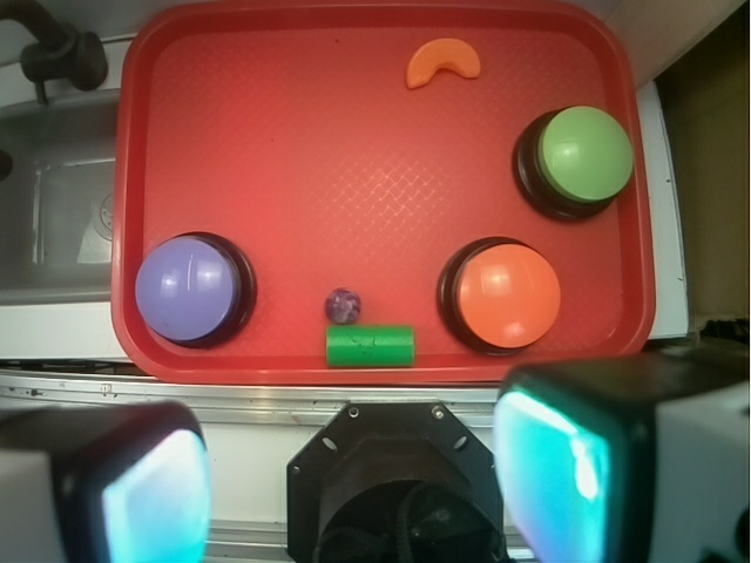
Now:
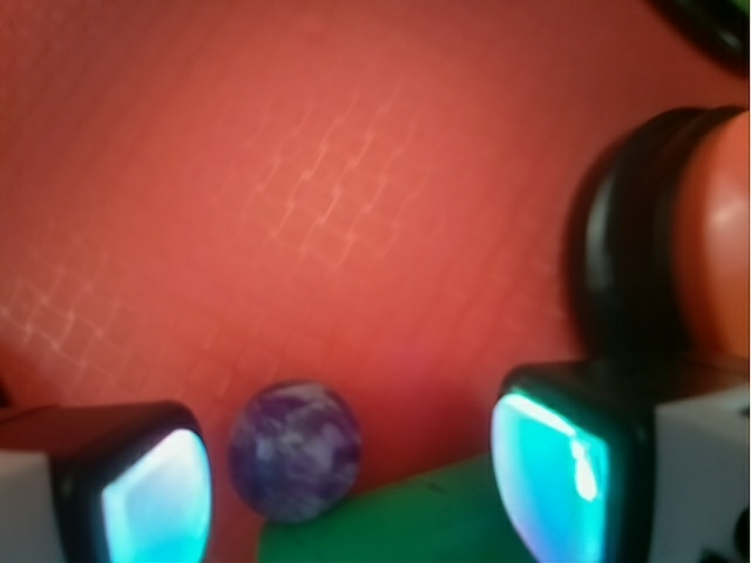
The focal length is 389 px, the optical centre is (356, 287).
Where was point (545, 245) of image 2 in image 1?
[435, 270]
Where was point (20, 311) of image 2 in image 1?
[264, 246]
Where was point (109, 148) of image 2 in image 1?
[304, 201]
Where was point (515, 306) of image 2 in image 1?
[419, 286]
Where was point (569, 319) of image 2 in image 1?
[436, 295]
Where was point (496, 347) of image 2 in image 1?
[409, 297]
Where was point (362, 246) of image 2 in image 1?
[376, 255]
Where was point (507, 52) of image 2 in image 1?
[445, 200]
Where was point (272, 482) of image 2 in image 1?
[336, 308]
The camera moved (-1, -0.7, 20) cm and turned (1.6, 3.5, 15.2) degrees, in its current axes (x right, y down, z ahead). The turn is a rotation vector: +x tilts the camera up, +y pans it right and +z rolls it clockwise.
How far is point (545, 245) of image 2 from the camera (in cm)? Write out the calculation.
In image 1: (435, 270)
Lens distortion: small
With the camera's turn undone = (435, 270) rotated by (-1.6, -3.5, -15.2) degrees = (405, 264)
Parallax in x = 405 − 545 = -140 px
Pixels from centre = 405 − 356 = 49 px
Depth = (focal length × move right − pixels from centre × move ahead) ÷ parallax = (389 × (-1) − 49 × 20) ÷ (-140) = (-389 − 980) ÷ (-140) = -1369 ÷ (-140) = 9.8 cm
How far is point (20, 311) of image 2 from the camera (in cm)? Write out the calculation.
In image 1: (264, 246)
Lens distortion: too large to triangulate
Depth ≈ 8.8 cm
